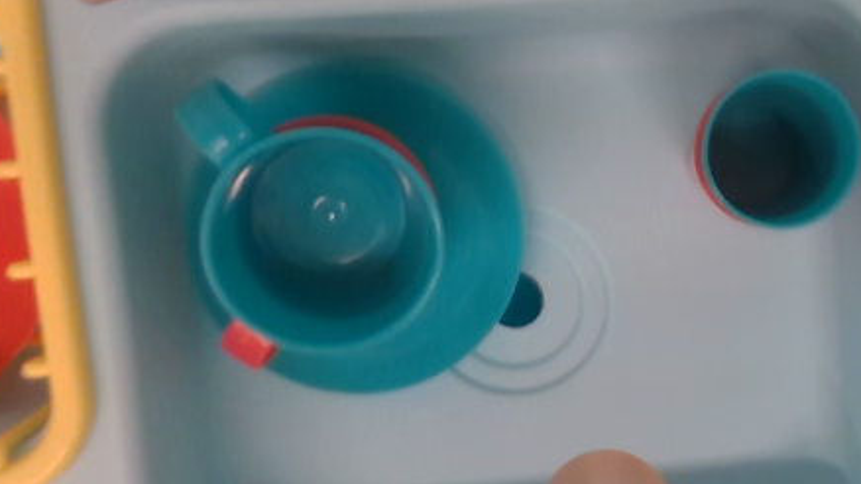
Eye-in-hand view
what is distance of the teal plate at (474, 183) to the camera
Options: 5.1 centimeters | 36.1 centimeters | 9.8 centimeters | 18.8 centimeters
36.1 centimeters
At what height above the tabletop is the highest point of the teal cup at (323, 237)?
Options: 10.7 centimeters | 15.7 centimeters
10.7 centimeters
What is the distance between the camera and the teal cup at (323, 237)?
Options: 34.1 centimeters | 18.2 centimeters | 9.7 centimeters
34.1 centimeters
